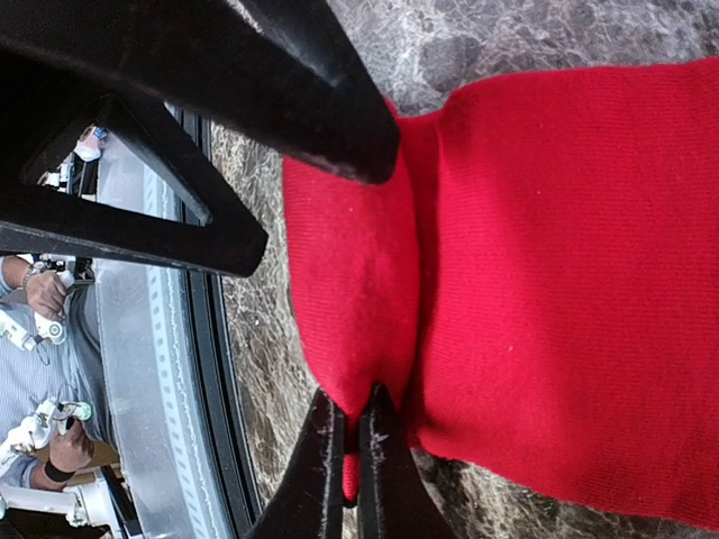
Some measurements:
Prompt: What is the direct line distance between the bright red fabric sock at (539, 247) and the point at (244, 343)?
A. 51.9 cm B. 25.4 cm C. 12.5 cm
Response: C

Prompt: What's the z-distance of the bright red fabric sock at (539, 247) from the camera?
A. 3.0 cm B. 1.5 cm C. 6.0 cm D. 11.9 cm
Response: C

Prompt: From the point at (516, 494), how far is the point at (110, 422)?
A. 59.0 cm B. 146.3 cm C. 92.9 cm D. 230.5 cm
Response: C

